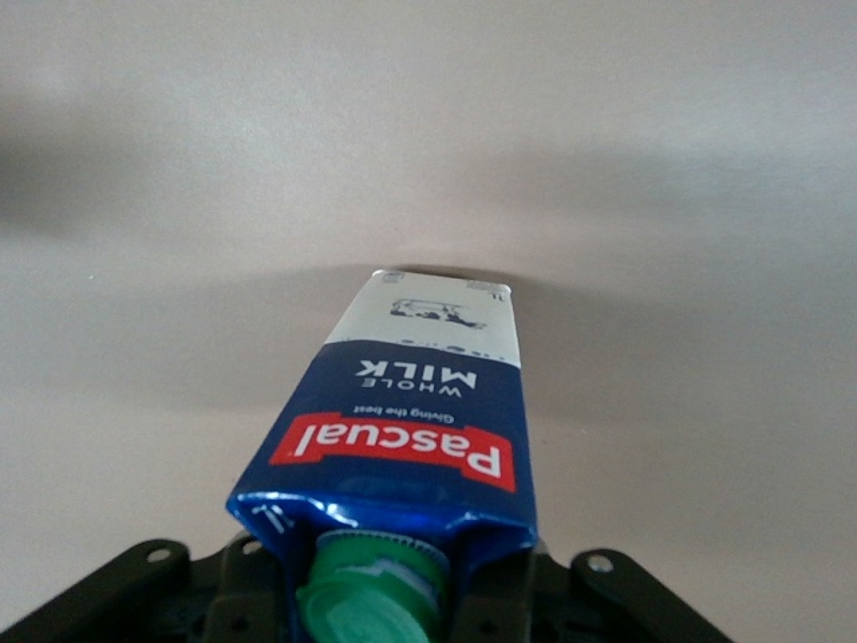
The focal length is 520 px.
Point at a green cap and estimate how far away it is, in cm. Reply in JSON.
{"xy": [376, 588], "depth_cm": 9.8}
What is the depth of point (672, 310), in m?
0.310
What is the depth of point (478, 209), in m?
0.297
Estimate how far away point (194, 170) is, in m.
0.295
